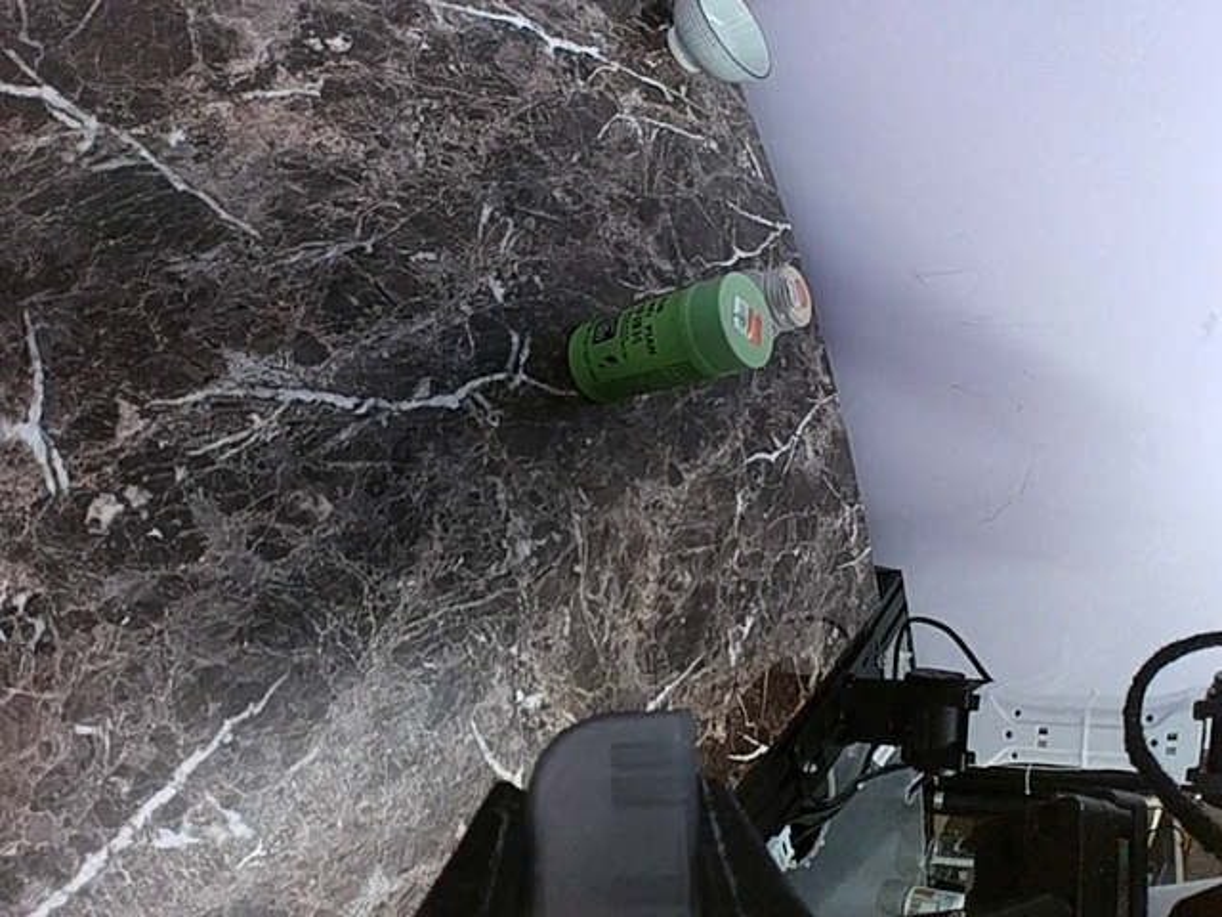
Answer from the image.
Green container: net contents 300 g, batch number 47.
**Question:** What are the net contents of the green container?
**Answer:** 300 g

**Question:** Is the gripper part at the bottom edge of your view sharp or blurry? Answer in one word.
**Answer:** Blurry

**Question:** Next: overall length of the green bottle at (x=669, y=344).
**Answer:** approximately 11.7 cm

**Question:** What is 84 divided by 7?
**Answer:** 84 divided by 7 is 12.

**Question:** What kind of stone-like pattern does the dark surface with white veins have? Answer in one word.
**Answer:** Marble

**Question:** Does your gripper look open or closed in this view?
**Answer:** It looks closed, though only part of it is visible at the bottom edge.

